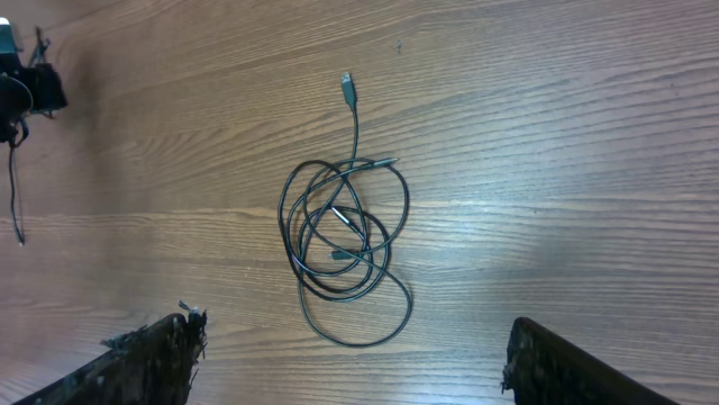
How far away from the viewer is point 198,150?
1.819 ft

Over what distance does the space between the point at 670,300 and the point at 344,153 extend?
35.9cm

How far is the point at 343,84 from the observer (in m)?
0.459

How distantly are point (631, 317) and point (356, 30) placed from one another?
43.1 centimetres

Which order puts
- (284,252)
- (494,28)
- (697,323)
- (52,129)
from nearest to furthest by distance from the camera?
(697,323), (494,28), (284,252), (52,129)

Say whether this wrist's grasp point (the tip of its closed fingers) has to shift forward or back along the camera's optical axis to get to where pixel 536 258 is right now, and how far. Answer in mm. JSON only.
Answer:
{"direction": "forward", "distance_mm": 275}

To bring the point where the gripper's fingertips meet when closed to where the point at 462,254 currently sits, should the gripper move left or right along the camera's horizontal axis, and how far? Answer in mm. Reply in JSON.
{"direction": "right", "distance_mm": 116}

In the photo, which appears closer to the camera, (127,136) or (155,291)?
(155,291)

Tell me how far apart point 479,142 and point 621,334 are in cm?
22.9

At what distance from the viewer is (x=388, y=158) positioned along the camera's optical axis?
0.435 metres

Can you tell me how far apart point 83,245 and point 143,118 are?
26.1 centimetres

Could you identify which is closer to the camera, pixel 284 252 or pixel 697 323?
pixel 697 323

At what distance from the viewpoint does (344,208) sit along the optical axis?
0.453 metres

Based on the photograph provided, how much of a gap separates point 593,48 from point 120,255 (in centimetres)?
72.5

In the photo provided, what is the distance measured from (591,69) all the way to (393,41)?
0.214 metres

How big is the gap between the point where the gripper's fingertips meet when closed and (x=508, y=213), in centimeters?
32.9

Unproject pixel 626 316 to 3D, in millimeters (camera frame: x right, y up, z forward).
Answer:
(253, -109, 338)

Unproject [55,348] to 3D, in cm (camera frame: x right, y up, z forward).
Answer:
(-55.6, -27.3, 66.8)

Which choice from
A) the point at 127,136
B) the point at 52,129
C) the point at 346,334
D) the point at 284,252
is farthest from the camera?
the point at 52,129

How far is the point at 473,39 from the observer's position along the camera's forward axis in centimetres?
40.4

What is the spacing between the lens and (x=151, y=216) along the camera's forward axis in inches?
23.14

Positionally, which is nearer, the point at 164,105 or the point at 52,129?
the point at 164,105

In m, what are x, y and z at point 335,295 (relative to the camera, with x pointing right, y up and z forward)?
(-0.026, -0.118, 0.455)

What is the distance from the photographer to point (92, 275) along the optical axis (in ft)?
2.094

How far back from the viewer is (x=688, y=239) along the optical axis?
1.059ft

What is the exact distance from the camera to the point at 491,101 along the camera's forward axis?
1.289 feet

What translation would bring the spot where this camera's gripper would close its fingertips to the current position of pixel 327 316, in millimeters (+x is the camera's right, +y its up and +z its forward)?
(-36, -111, 363)
